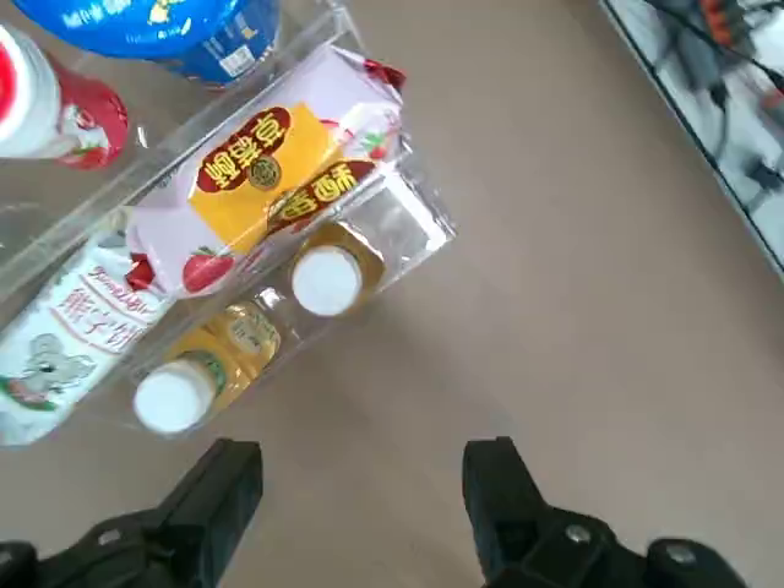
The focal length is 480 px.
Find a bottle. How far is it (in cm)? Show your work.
Pixel: (213, 364)
Edges: (179, 342), (233, 401)
Size in the image = √((233 − 179)² + (401 − 342)²) = 80 px
Physical size ≈ 5.7 cm
Distance = focal length × physical size ÷ size in the image = 480 × 5.7 ÷ 80 = 34.2 cm
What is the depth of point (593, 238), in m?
0.44
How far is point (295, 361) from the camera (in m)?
0.45
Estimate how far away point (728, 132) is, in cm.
42.9
